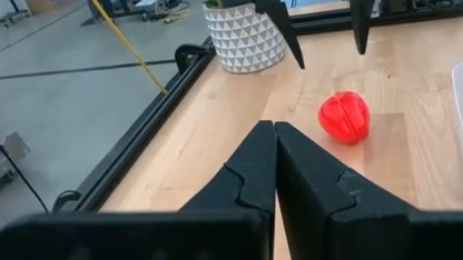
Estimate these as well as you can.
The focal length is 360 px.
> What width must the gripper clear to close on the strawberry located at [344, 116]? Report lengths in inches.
Just about 2.2 in.
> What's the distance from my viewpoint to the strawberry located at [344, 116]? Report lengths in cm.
It's about 40.7 cm away.
